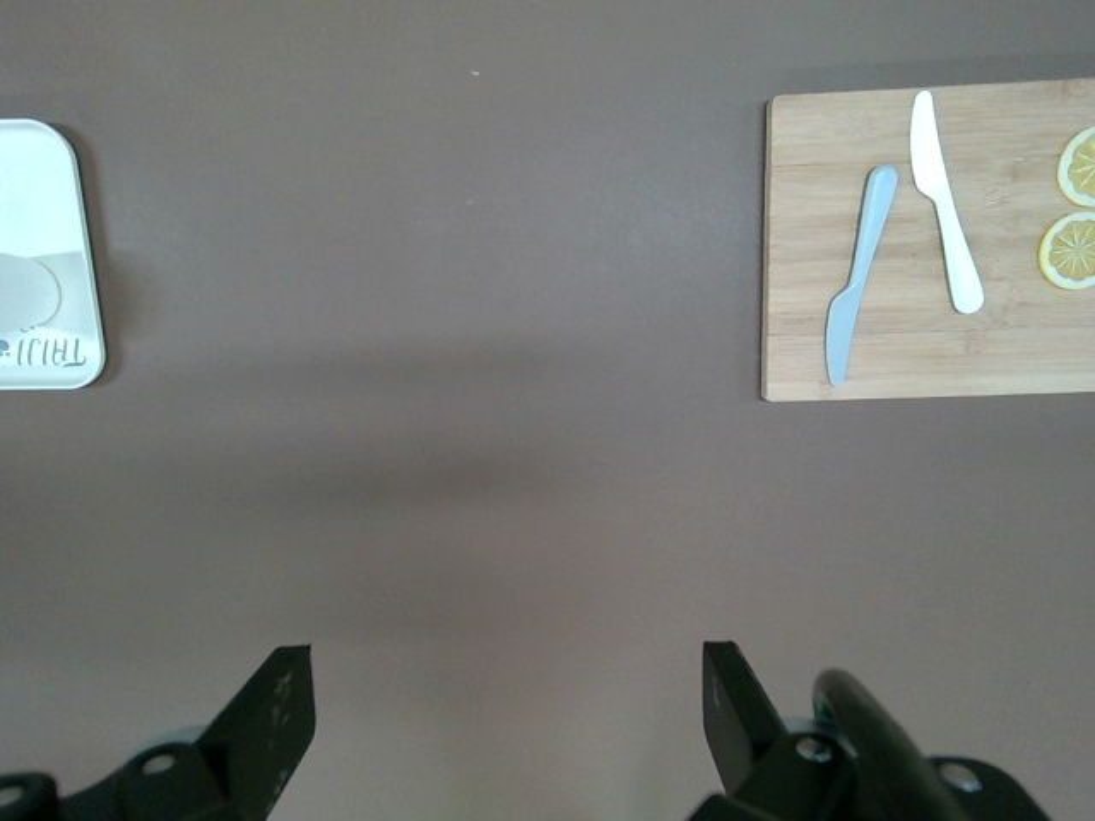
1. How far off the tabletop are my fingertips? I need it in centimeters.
To bring its tips level with the tabletop, the hand must descend 41 centimeters.
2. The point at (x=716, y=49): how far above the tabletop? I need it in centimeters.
The point at (x=716, y=49) is 0 centimeters above the tabletop.
